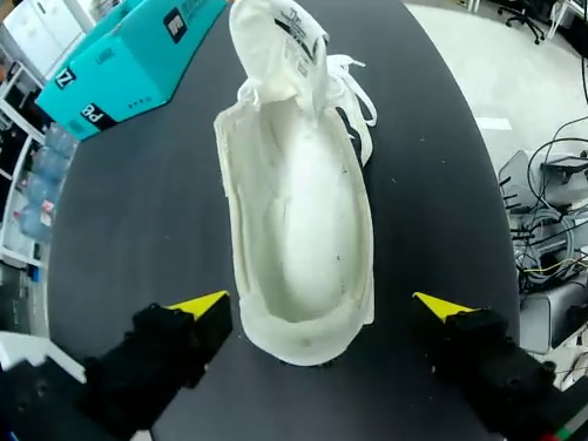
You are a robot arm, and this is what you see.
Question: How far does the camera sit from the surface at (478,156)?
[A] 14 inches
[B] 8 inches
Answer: [B]

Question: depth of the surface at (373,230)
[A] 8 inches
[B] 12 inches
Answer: [A]

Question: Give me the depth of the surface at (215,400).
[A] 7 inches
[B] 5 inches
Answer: [A]

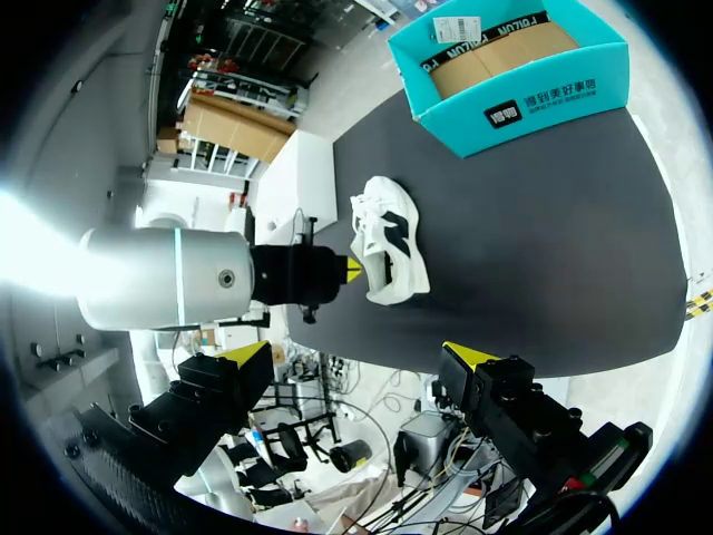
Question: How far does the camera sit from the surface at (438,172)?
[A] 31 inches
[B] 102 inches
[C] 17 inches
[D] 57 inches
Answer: [C]

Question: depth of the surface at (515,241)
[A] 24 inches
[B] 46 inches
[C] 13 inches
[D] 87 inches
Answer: [C]

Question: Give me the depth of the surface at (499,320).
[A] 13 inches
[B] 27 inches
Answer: [A]

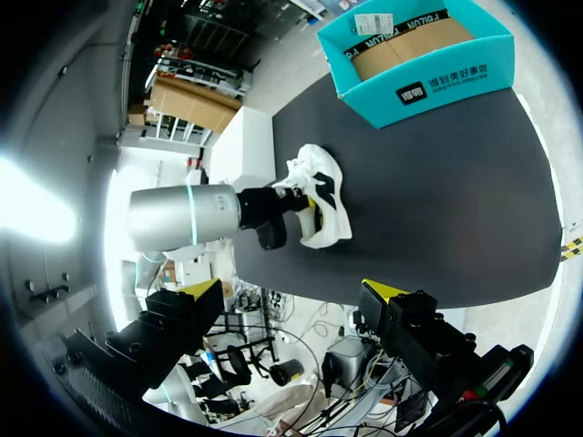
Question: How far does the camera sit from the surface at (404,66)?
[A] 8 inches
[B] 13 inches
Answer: [A]

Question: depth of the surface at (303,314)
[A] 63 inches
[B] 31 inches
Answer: [A]

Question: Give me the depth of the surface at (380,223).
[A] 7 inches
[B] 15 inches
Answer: [B]

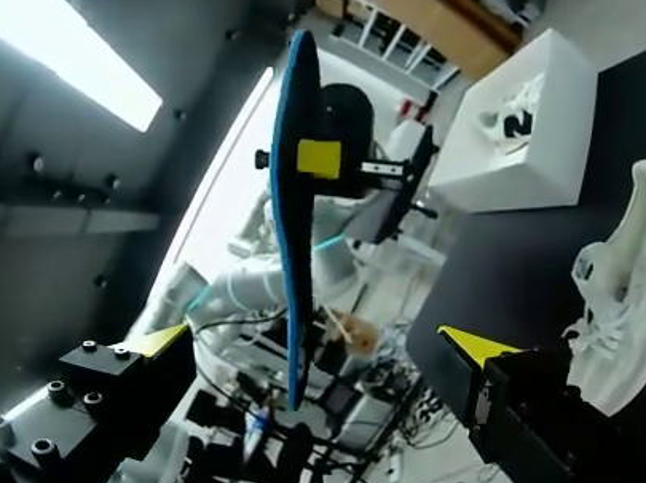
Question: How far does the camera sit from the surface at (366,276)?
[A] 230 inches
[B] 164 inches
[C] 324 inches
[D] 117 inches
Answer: [B]

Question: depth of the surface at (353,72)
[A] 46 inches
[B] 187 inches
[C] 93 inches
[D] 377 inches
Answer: [B]

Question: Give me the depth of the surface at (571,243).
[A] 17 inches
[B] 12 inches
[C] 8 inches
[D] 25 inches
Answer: [A]

